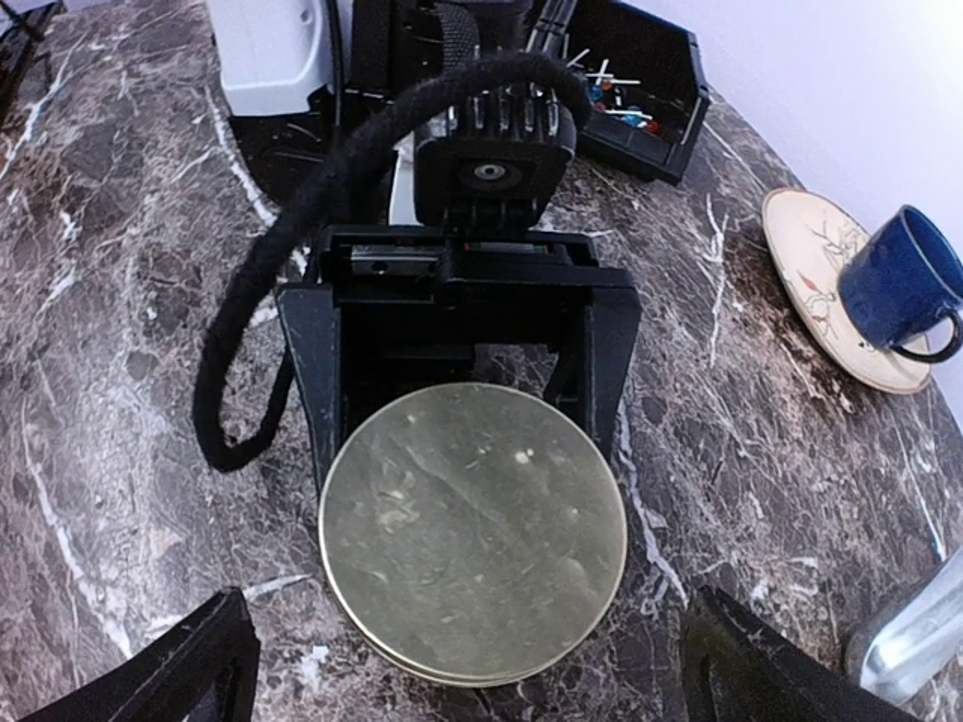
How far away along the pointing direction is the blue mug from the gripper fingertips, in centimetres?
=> 21 cm.
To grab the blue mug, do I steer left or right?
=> Right.
